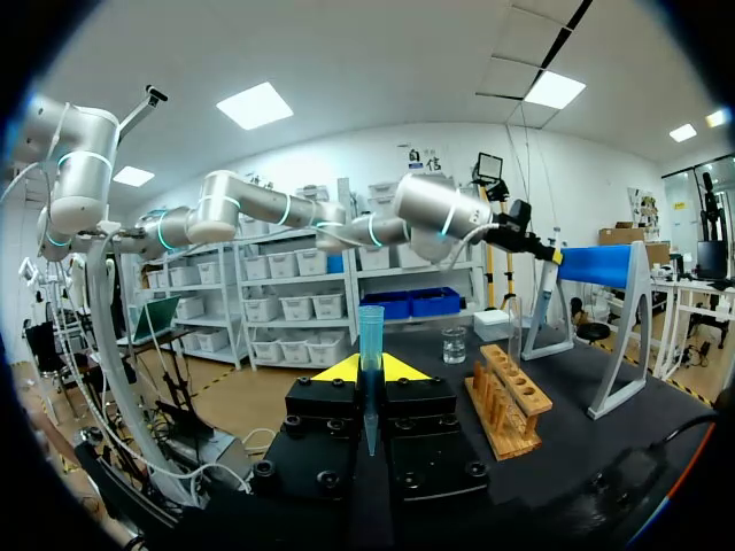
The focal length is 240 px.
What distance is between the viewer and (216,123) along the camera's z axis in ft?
6.038

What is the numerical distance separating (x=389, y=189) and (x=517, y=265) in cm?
162.8

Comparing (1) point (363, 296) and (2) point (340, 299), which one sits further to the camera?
(1) point (363, 296)

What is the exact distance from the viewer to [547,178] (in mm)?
2295

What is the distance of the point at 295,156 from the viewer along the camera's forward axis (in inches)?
104.48

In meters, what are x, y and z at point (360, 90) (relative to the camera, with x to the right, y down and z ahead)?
(-0.118, -1.679, 1.822)

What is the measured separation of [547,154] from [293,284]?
11.735 ft

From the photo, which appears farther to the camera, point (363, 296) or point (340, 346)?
point (363, 296)

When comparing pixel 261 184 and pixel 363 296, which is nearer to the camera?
pixel 363 296

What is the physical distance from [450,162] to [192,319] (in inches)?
142.88

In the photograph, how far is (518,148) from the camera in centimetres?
232.8

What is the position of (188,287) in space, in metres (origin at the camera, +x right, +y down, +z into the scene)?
(-2.192, 0.220, 2.283)

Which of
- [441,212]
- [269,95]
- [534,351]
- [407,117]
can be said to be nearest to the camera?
[441,212]

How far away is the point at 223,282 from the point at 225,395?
114.1 centimetres

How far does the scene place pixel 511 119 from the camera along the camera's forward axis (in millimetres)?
2212

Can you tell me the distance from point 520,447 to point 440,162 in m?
2.723

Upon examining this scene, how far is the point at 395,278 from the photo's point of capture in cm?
256.4

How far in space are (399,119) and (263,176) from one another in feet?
5.903

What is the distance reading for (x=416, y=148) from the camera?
2485 millimetres

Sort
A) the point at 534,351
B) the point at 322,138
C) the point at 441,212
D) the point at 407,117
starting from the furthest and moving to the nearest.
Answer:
the point at 322,138 → the point at 407,117 → the point at 534,351 → the point at 441,212

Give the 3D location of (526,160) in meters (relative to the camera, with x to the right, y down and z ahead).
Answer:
(1.891, -1.340, 2.320)

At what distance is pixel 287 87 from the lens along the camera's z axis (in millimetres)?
1629

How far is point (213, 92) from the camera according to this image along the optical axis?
1359 millimetres
